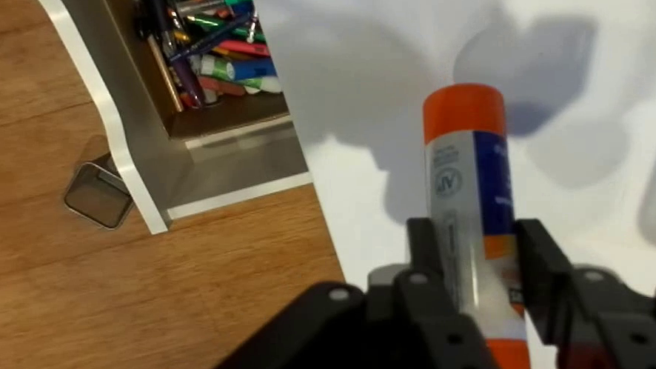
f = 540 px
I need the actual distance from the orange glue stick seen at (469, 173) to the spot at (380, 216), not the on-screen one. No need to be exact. Around 3 in.
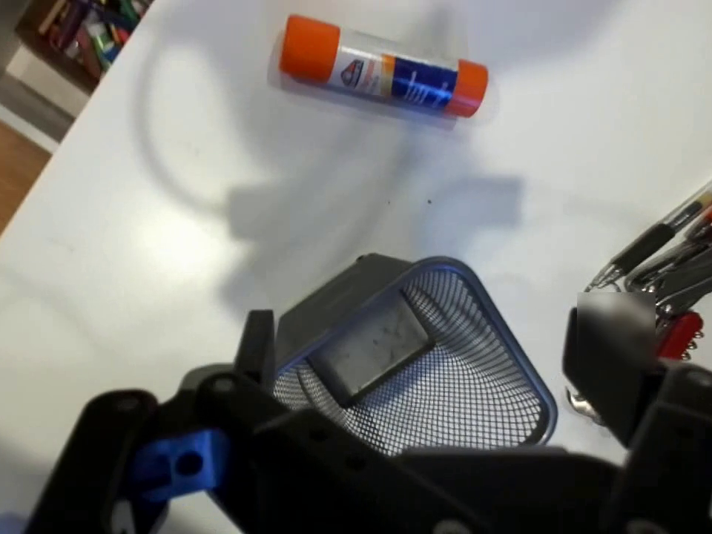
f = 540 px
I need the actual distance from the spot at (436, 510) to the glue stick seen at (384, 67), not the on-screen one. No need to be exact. Around 9 in.
